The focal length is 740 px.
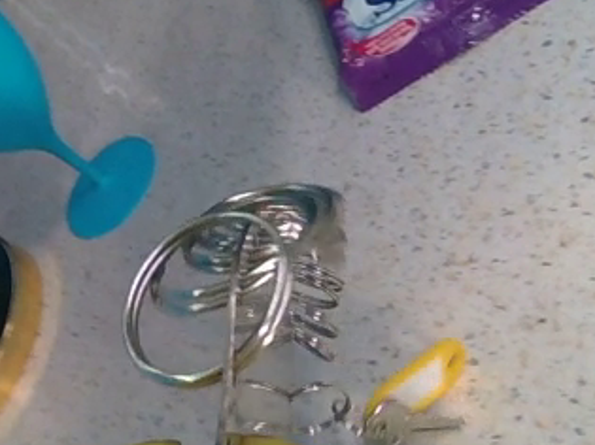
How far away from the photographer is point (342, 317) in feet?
1.027

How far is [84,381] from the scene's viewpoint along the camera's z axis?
1.239 feet

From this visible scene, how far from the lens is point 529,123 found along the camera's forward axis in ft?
1.022

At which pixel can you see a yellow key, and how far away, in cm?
(422, 378), 26.9 cm

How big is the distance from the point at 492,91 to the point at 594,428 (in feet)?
0.492

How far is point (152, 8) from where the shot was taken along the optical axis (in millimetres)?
544

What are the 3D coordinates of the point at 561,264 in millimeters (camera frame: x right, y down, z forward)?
(92, 15, 274)

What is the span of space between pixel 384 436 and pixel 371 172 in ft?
0.401

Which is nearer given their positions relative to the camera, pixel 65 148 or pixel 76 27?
pixel 65 148

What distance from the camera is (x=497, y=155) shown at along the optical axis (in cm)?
31.2

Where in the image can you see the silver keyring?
(210,295)

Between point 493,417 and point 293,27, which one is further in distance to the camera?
point 293,27

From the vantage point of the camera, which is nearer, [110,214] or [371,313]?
[371,313]

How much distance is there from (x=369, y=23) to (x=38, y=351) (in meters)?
0.256

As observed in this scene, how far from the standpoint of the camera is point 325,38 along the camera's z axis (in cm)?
41.1

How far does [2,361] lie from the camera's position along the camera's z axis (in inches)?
15.76

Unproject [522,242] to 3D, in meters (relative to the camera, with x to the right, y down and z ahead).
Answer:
(0.082, 0.007, 0.287)

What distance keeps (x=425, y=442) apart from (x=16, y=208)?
356mm

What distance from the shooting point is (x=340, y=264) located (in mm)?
318
